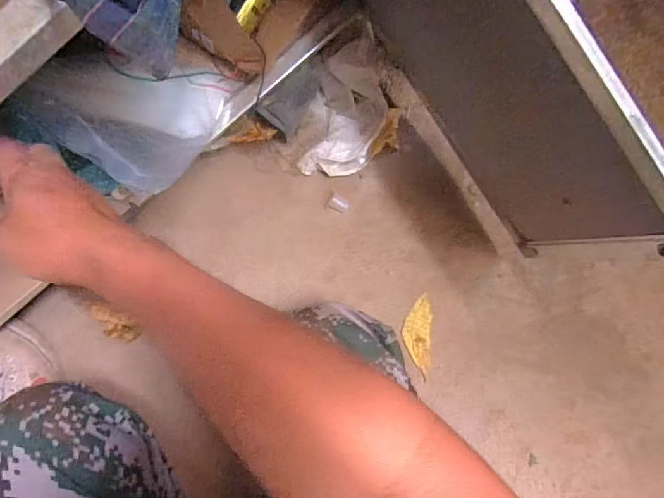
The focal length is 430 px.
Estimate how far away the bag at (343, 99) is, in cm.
59.0
